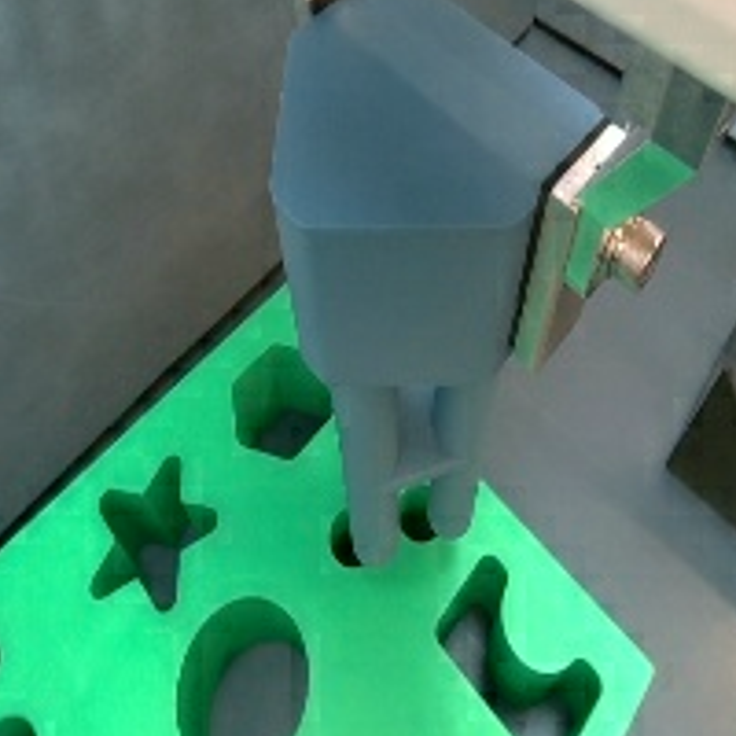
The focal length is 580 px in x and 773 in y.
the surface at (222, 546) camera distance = 265mm
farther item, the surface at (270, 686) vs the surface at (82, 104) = the surface at (82, 104)
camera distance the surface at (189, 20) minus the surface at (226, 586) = 104mm
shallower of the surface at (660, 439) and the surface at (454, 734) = the surface at (454, 734)
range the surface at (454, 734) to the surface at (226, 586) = 106mm
